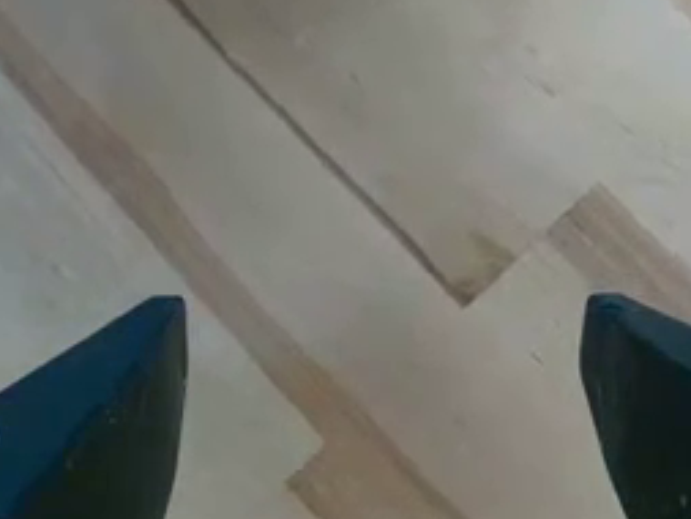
**I'd like the distance from the camera to pixel x=621, y=99. Use mm.**
211

**How far do you reckon pixel x=621, y=99 is from pixel x=20, y=66? Use mm.**
150

**How far away from the viewer does pixel x=23, y=241 sit? Use mm.**
218

**How far is pixel x=75, y=4 from me, looking through this camera? Use mm.**
224

**Estimate how far from the lens pixel x=645, y=512 is. Use mm.**
103

**Given 300 mm, is pixel x=20, y=66 nearer the camera than that? Reply YES or NO.**
YES

**Depth of pixel x=520, y=75 from the viewer? Use mm.**
214

**In this picture, how far from the camera is pixel x=656, y=77? Use mm.**
211

